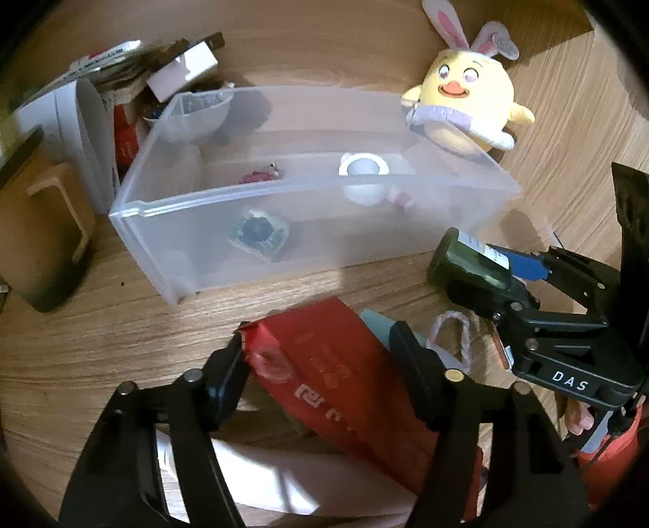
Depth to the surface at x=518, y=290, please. 0.113 m
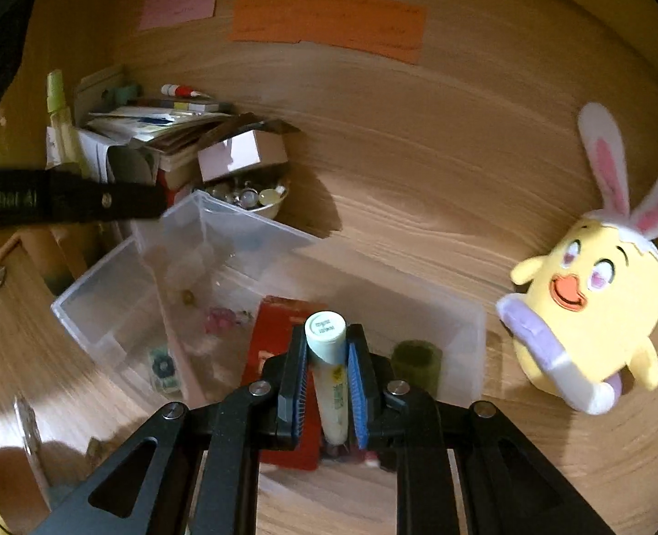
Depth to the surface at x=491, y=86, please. 0.193 m
